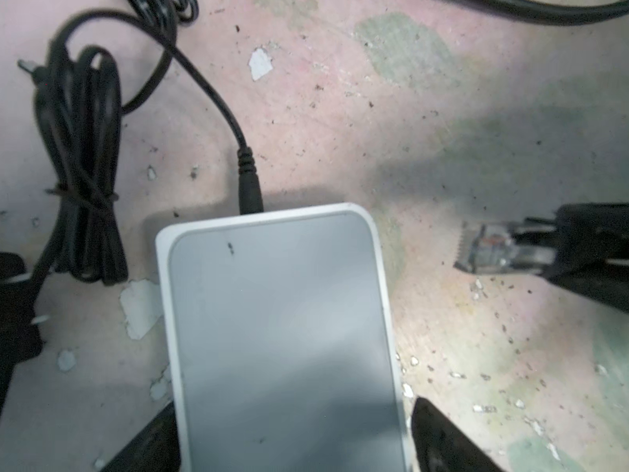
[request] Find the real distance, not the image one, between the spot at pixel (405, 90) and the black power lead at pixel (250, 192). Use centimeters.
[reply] ~8.3 centimeters
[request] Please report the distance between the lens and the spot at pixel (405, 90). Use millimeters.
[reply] Around 125 millimeters.
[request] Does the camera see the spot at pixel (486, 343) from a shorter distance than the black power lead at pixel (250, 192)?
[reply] no
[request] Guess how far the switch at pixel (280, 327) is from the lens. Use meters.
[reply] 0.079 meters or so.
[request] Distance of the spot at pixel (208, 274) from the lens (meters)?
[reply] It's 0.077 meters away.
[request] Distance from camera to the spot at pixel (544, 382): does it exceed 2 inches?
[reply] yes
